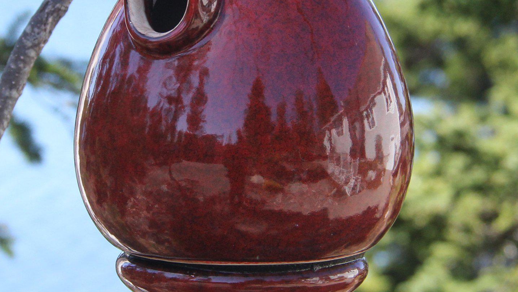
Looking at this photo, what's the depth of the red glazed birdhouse located at (242, 119)? Reply in plain English.
I'd estimate 60.4 cm.
Range to the surface at (307, 33)? Reply in plain English.
Looks like 62.1 cm.
Depth estimate for the surface at (243, 91), please. Reply in plain English.
60.7 cm.
In three-dimensional space, how far apart are the red glazed birdhouse located at (242, 119) and the birdhouse base dish located at (241, 287)? Reply in plain English.
I get 8.5 cm.
What's the depth to the birdhouse base dish? Reply in plain English.
Depth: 61.6 cm.
How far is the surface at (251, 79) from where the picture was taken? Reply in plain English.
Around 60.8 cm.
